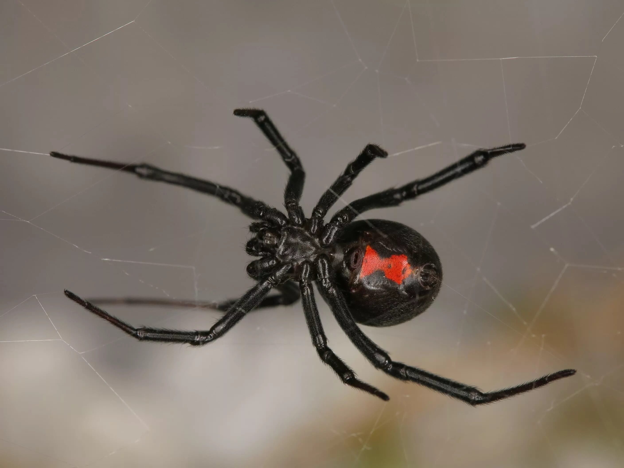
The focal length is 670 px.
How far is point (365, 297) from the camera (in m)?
0.043
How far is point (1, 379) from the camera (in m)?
0.051
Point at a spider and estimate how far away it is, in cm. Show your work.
Position in the image: (327, 258)
Endpoints: (50, 153), (574, 371)
Apparent span = sqrt((574 - 50)^2 + (371 - 153)^2) = 568 px
Physical span ≈ 3.7 cm
Depth = focal length * physical span / apparent span = 670 * 3.7 / 568 = 4.4 cm
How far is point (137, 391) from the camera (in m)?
0.058
